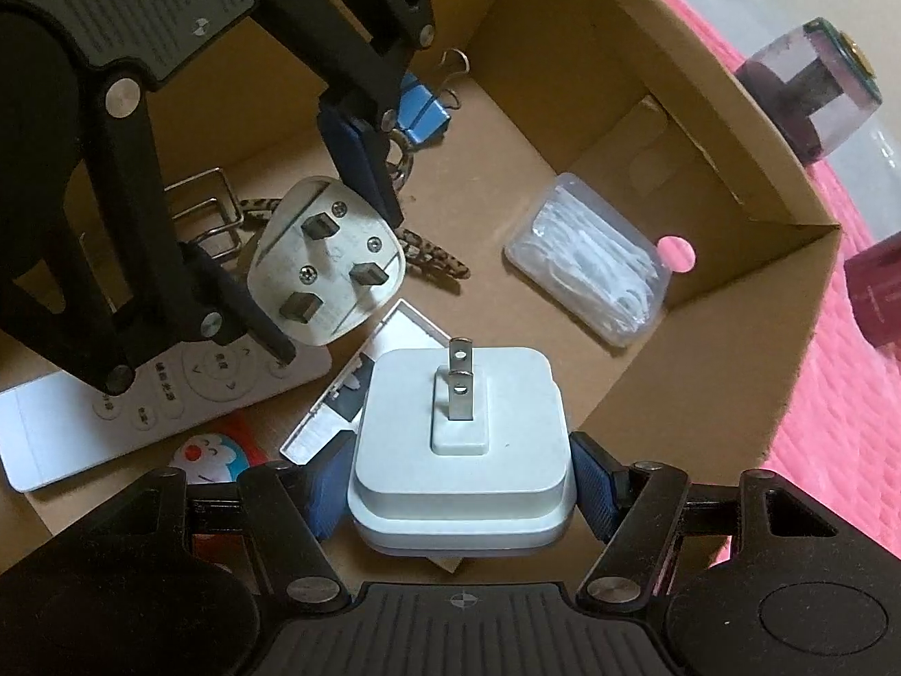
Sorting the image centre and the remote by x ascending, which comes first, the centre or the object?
the object
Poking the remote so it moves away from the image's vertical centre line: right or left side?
right
